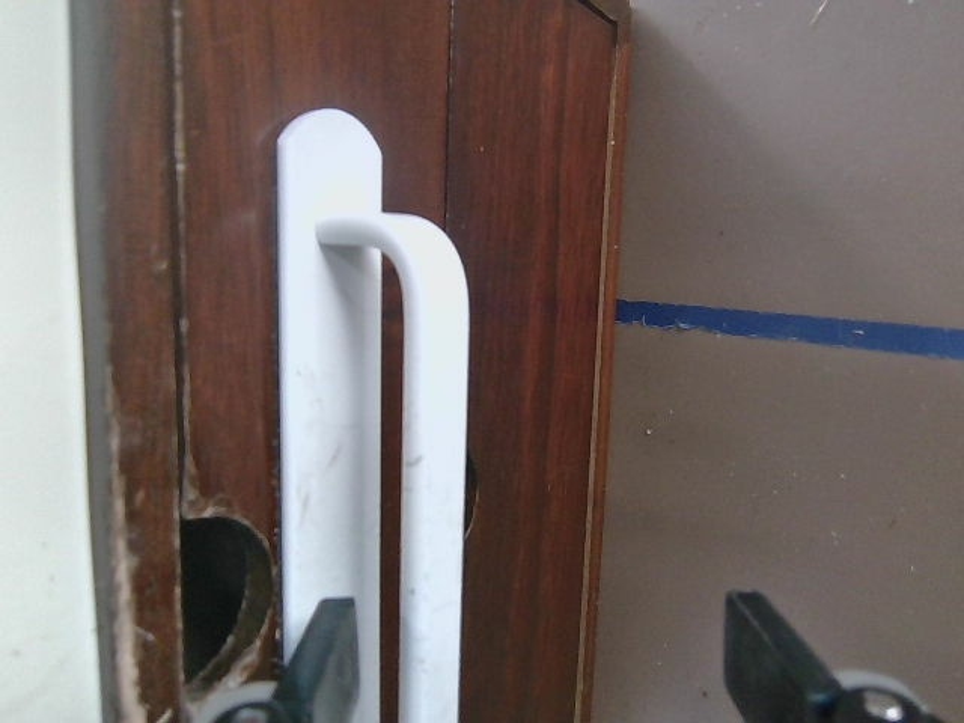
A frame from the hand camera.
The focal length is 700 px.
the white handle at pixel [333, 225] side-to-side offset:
Left: 4 cm
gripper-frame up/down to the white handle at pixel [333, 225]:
Up: 9 cm
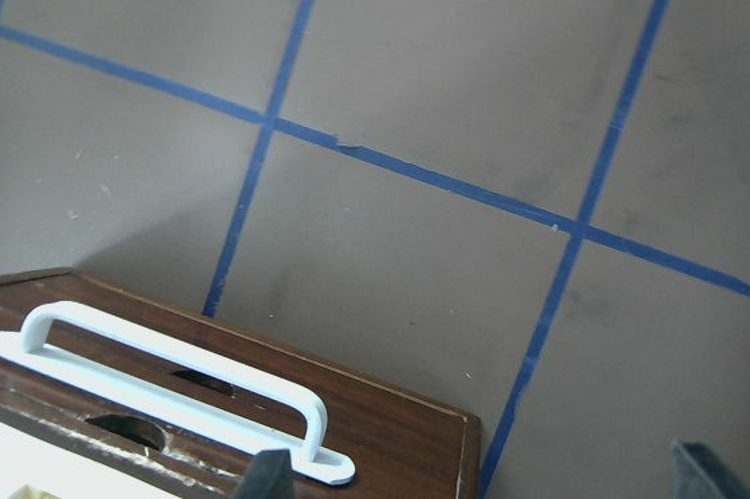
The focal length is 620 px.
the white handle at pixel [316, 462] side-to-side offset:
Left: 7 cm
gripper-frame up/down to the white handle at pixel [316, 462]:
Down: 7 cm
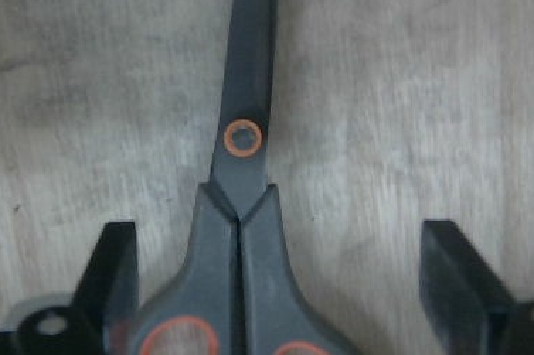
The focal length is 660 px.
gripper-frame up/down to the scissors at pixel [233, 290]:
Down: 3 cm
